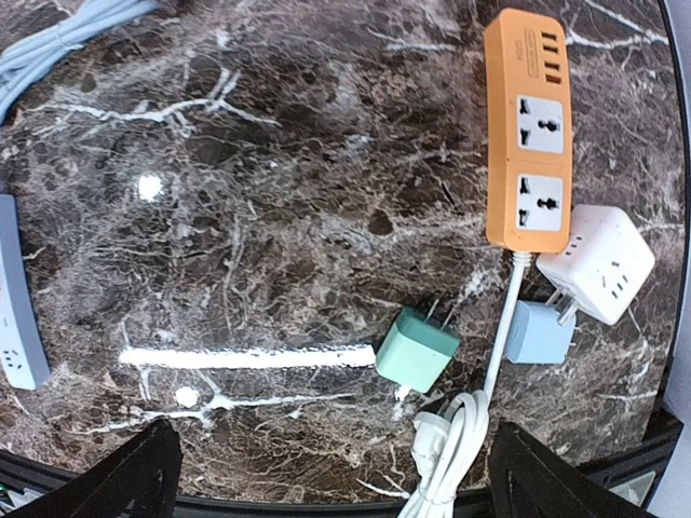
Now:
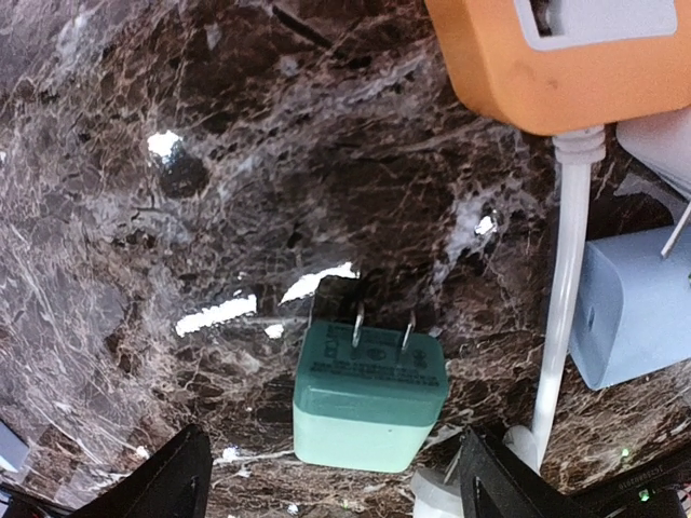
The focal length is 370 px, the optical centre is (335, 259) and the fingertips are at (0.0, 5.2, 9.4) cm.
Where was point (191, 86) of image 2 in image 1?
[401, 195]
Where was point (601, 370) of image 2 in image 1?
[517, 356]
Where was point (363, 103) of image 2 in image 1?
[456, 227]
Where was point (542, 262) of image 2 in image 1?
[498, 306]
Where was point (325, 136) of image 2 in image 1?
[440, 234]
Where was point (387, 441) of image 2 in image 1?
[429, 362]
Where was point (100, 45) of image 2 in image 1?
[370, 156]
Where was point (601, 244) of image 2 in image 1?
[523, 301]
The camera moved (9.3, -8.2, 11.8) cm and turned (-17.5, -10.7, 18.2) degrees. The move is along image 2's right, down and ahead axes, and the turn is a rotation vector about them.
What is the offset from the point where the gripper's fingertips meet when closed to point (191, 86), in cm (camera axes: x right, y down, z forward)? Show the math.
In image 1: (401, 195)
Lens distortion: too large to triangulate
Depth ≈ 8.1 cm
Right of the camera ≈ -3.6 cm
Down from the camera ≈ -4.3 cm
Offset = (right, down, depth) − fingertips = (-3.6, -4.3, 8.1) − (0.0, 5.2, 9.4) = (-3.6, -9.5, -1.3) cm
Would closing now pinch that exact spot? no
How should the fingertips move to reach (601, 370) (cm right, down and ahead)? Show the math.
In image 1: (517, 356)
Lens distortion: too large to triangulate
Depth ≈ 8.1 cm
Right of the camera ≈ 7.3 cm
Down from the camera ≈ 3.0 cm
Offset = (right, down, depth) − fingertips = (7.3, 3.0, 8.1) − (0.0, 5.2, 9.4) = (7.3, -2.2, -1.3) cm
Would closing now pinch that exact spot? no
